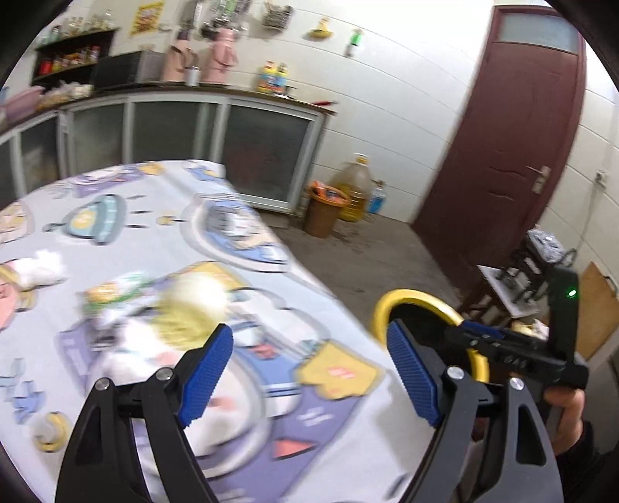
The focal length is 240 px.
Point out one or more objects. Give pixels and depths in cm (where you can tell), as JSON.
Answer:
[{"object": "dark red door", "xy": [503, 147]}, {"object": "table", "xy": [128, 240], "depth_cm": 27.5}]

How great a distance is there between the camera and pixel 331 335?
10.53 inches

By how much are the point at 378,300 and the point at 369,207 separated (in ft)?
3.029

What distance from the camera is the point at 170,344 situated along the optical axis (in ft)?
0.643

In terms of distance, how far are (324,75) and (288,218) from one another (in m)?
1.060

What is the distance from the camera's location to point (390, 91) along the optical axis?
4.437 feet

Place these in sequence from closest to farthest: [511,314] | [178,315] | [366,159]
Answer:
[178,315] → [511,314] → [366,159]

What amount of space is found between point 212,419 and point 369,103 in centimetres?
188.4

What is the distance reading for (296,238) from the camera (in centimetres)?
139.1

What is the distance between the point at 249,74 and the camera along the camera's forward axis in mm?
1197

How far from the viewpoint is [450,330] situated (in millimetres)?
215

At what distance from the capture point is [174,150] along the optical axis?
101.5 centimetres

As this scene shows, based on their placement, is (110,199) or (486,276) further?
(486,276)

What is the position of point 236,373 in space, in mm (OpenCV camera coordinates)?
(-69, 104, 201)

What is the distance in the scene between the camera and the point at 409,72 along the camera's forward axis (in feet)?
4.061

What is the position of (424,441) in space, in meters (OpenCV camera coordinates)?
(0.118, 0.184, 0.173)

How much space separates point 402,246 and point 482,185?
794 millimetres

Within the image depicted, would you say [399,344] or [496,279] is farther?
[496,279]
